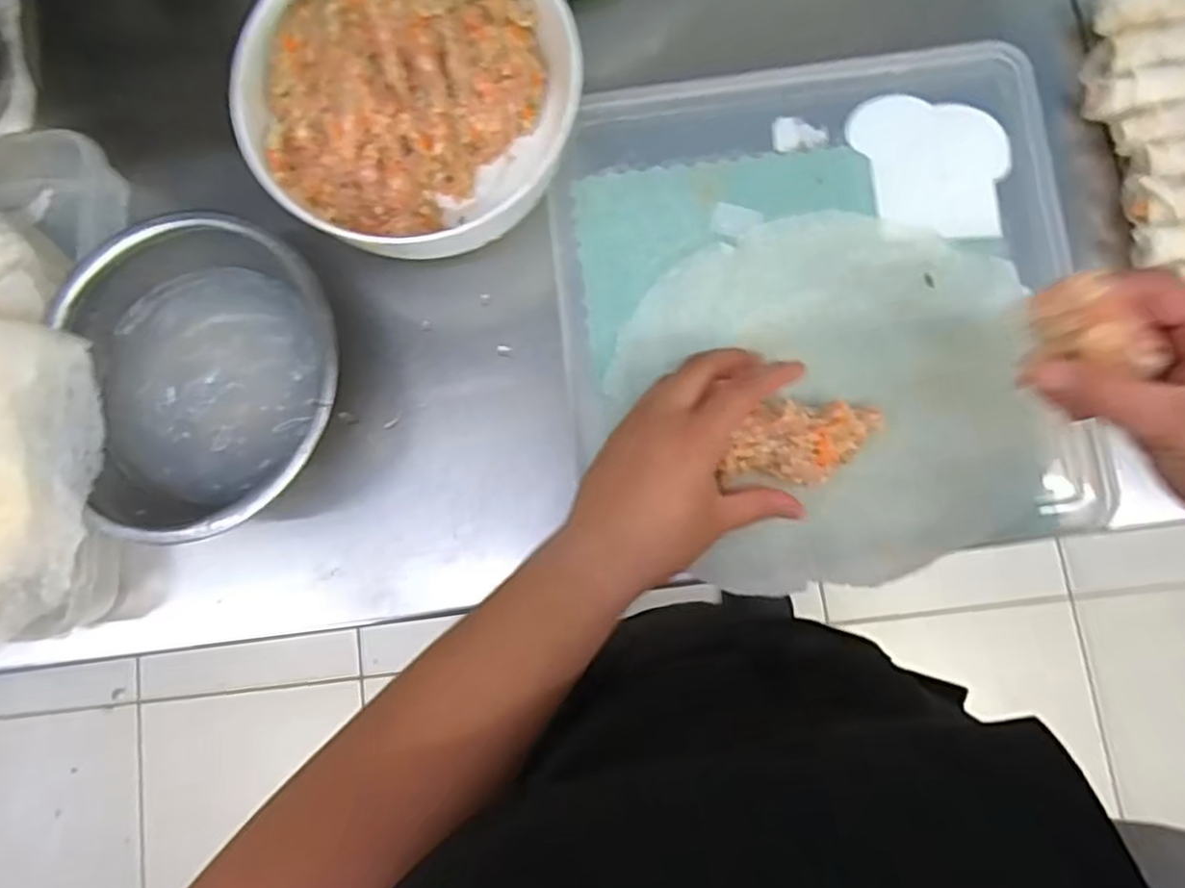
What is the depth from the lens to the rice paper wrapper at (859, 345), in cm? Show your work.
Opposite edges: (611, 407), (1045, 407)
True size across the line of sight ≈ 25.3 cm
Size in pixels = 1045 − 611 = 434 px
Focal length ≈ 710 px
Distance from the camera = focal length × true size / size in pixels = 710 × 25.3 / 434 = 41.4 cm
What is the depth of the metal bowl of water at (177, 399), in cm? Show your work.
Opposite edges: (189, 211), (187, 543)
True size across the line of sight ≈ 18.8 cm
Size in pixels = √((189 − 187)² + (543 − 211)²) = 332 px
Distance from the camera = focal length × true size / size in pixels = 710 × 18.8 / 332 = 40.2 cm
